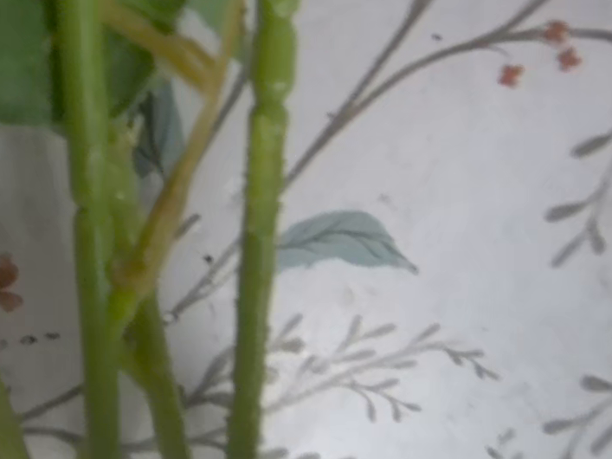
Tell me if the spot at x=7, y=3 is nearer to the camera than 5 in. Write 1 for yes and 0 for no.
1
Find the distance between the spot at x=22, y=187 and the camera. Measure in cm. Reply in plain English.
The spot at x=22, y=187 sits 8.8 cm from the camera.
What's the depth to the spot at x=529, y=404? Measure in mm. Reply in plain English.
The camera sees the spot at x=529, y=404 at a depth of 147 mm.
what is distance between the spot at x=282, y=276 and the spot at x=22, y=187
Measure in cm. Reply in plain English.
The real-world distance between the spot at x=282, y=276 and the spot at x=22, y=187 is approximately 5.0 cm.
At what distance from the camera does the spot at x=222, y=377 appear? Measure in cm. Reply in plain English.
The spot at x=222, y=377 has a depth from the camera of 11.3 cm.
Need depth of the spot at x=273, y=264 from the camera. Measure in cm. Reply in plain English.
From where the picture was taken, the spot at x=273, y=264 is about 11.3 cm away.
